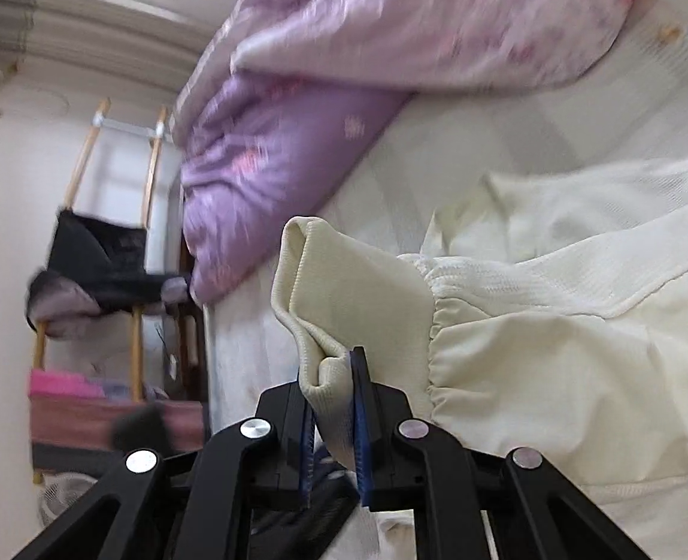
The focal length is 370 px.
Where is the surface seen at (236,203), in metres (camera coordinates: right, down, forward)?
(-0.251, -0.179, 0.831)

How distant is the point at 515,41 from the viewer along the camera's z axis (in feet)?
1.153

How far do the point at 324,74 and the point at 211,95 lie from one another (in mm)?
651

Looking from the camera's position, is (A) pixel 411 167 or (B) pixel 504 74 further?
(A) pixel 411 167

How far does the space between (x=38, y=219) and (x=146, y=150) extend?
3.121 ft

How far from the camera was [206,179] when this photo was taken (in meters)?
0.996

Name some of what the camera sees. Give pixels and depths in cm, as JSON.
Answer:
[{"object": "jacket", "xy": [627, 355], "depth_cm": 15.5}]

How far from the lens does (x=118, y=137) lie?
2.131 meters

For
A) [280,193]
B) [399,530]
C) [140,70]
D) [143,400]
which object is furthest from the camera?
[140,70]

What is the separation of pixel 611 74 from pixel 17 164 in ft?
9.189

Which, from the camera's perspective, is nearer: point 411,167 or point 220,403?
point 411,167

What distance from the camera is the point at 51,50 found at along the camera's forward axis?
68.83 inches

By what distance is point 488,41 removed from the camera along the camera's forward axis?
37.5 cm

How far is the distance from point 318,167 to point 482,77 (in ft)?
1.077

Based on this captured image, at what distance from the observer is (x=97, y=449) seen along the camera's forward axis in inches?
44.48

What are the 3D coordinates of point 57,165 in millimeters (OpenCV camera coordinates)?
(-1883, -740, 1800)

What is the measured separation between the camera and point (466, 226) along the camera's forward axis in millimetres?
448

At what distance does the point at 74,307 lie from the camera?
4.219ft
